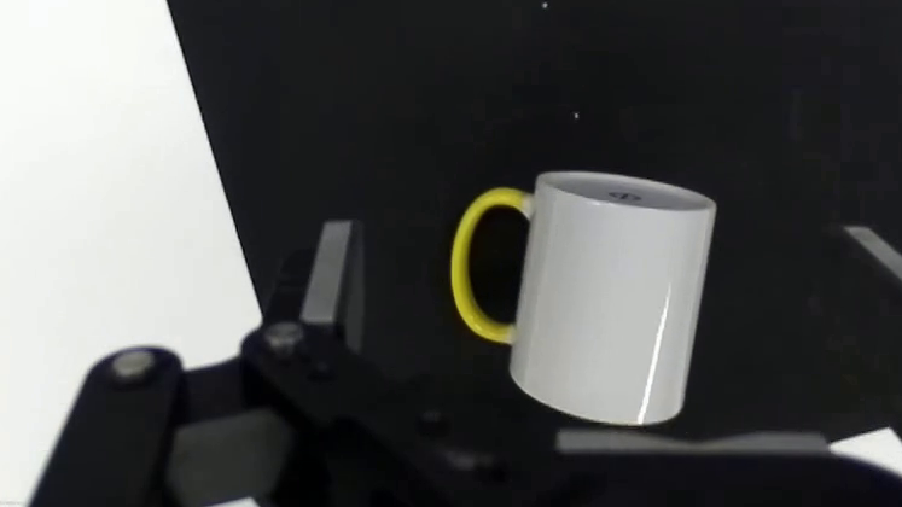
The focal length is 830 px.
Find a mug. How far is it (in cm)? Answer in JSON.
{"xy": [611, 298], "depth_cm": 34.9}
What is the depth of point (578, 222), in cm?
34.9
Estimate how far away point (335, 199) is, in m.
0.417
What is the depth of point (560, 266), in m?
0.360
